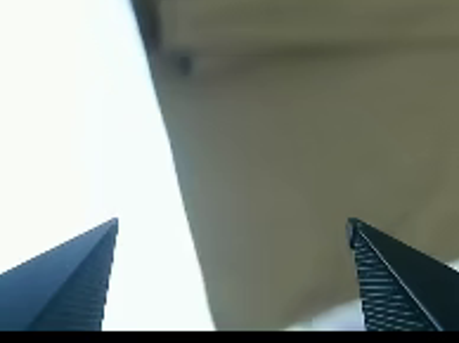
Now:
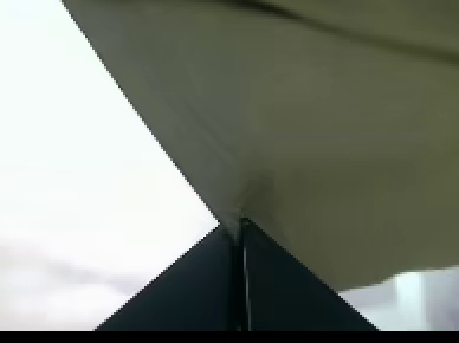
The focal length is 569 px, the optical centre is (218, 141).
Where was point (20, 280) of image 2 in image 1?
[121, 283]
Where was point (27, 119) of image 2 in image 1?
[115, 143]
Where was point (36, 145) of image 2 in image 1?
[125, 165]
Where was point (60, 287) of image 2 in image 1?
[155, 287]
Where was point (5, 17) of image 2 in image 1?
[88, 53]
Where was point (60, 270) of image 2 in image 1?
[154, 273]
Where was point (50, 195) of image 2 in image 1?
[141, 207]
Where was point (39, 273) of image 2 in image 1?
[136, 276]
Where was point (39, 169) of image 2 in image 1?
[129, 186]
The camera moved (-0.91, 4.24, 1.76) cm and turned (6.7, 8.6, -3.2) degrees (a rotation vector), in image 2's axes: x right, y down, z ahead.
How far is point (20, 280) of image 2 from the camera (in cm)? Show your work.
Match in image 1: (121, 283)
Lens distortion: small
Corrected for the turn = (121, 283) rotated by (-6.7, -8.6, 3.2) degrees = (14, 355)
Disparity in y = 355 - 280 = 75 px
Pixels from centre = 355 - 141 = 214 px
Depth = (focal length · move down - pixels from centre · move ahead) / disparity = (569 · 4.24 - 214 · 1.76) / 75 = (2412.56 - 376.64) / 75 = 2035.92 / 75 = 27.1 cm
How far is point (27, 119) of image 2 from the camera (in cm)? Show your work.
Match in image 1: (115, 143)
Lens distortion: small
Corrected for the turn = (115, 143) rotated by (-6.7, -8.6, 3.2) degrees = (21, 203)
Disparity in y = 203 - 119 = 84 px
Pixels from centre = 203 - 141 = 62 px
Depth = (focal length · move down - pixels from centre · move ahead) / disparity = (569 · 4.24 - 62 · 1.76) / 84 = (2412.56 - 109.12) / 84 = 2303.44 / 84 = 27.4 cm
